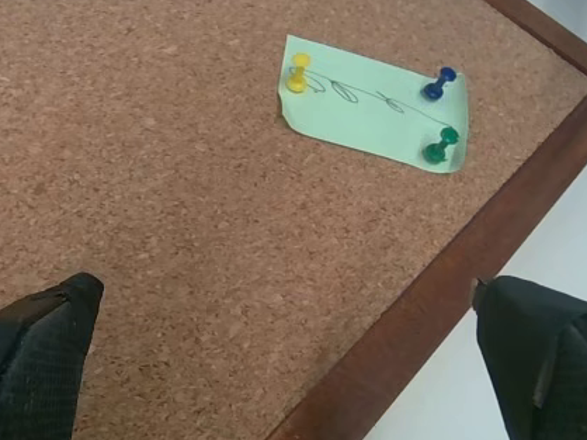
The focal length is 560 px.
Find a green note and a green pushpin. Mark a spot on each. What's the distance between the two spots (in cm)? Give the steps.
Green note: pixel (363, 104), depth ≈ 20.0 cm
Green pushpin: pixel (434, 153), depth ≈ 19.3 cm
Offset across the image ≈ 3.0 cm
Depth offset = 20.0 − 19.3 = 0.7 cm
Straight-line distance = √(offset across the image² + depth offset²) = √(3.0² + 0.7²) = 3.1 cm
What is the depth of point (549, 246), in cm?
19.8
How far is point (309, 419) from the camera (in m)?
0.14
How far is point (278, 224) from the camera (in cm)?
16.7
